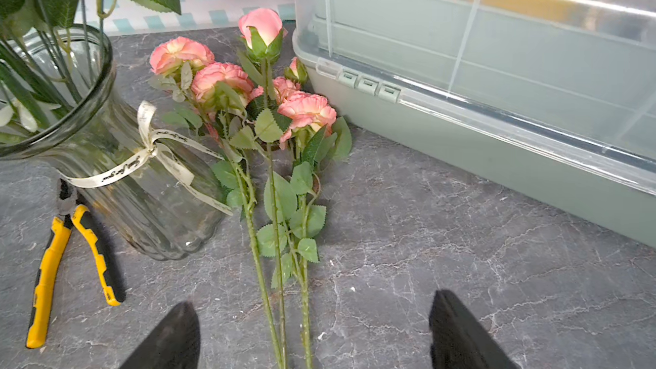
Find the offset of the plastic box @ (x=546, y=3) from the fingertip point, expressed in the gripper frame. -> 14.3 cm right, 6.2 cm up and 15.5 cm forward
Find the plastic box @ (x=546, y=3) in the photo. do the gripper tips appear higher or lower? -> lower
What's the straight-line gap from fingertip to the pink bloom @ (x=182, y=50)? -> around 39.2 cm
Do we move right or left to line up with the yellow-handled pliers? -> left
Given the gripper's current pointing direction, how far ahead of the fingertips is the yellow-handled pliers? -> around 24.5 cm
